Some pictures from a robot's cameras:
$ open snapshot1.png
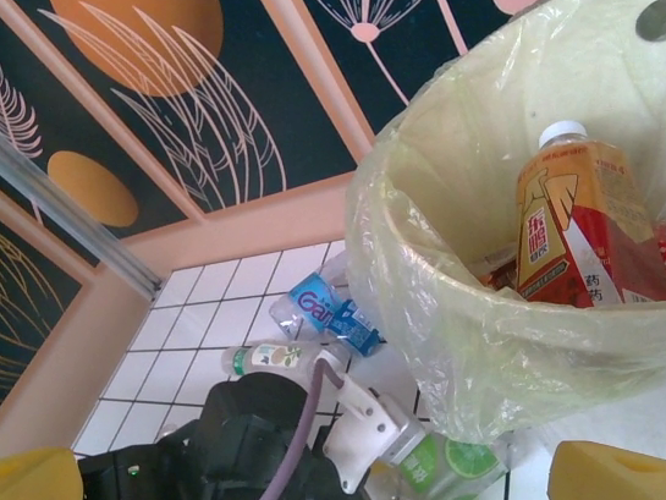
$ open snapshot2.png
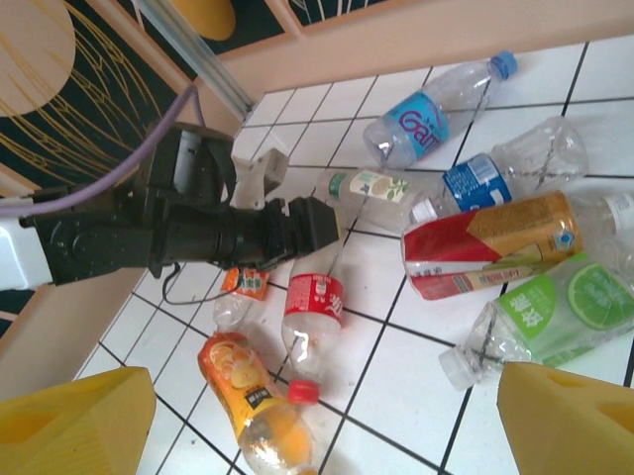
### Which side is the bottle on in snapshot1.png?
Right.

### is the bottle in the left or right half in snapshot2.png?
Right.

